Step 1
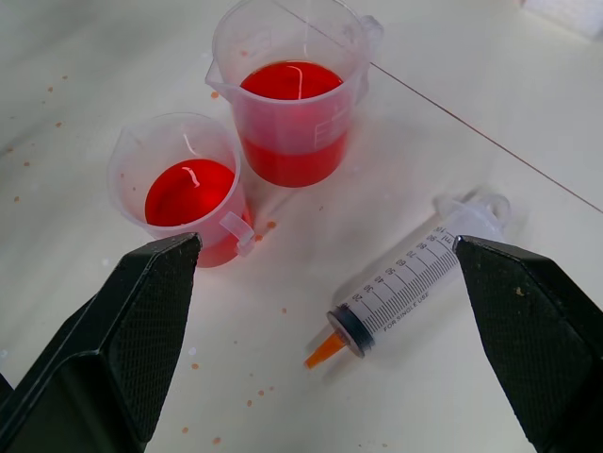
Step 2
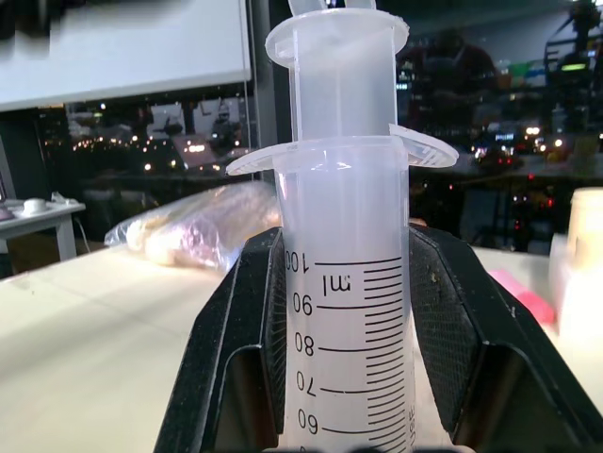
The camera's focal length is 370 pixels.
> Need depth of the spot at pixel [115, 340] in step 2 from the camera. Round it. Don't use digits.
Thirty-eight centimetres
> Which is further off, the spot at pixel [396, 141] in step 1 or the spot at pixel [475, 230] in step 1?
The spot at pixel [396, 141] in step 1
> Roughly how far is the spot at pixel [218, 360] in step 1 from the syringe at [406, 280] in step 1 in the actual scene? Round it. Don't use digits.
Fourteen centimetres
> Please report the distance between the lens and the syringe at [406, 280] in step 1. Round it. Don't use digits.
Twenty-five centimetres
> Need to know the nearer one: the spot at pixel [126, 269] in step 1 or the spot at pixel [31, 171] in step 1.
The spot at pixel [126, 269] in step 1
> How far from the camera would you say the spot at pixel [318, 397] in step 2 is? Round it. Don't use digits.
Nine centimetres
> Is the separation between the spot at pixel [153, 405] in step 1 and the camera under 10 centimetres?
Yes
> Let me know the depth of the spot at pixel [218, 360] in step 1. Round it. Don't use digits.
Twenty-six centimetres
